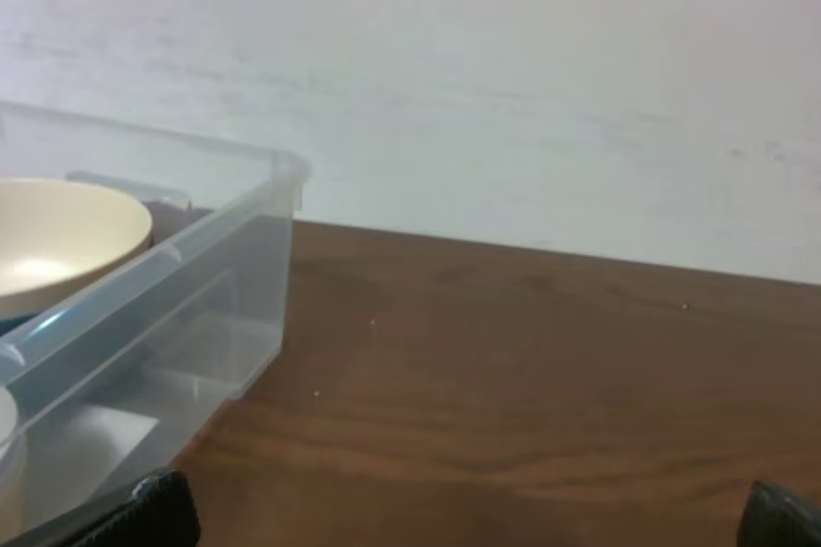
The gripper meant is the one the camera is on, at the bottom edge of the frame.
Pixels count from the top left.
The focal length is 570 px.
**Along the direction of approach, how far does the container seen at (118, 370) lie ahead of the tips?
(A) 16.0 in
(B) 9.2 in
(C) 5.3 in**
(C) 5.3 in

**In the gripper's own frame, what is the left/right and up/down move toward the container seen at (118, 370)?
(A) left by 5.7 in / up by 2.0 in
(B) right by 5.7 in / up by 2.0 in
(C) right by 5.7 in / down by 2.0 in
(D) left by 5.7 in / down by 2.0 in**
(D) left by 5.7 in / down by 2.0 in

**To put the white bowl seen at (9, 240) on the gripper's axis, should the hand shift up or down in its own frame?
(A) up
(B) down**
(B) down

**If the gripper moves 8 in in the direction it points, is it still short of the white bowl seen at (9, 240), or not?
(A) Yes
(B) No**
(A) Yes

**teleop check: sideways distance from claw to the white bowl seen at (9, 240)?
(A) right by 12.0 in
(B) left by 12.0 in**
(B) left by 12.0 in

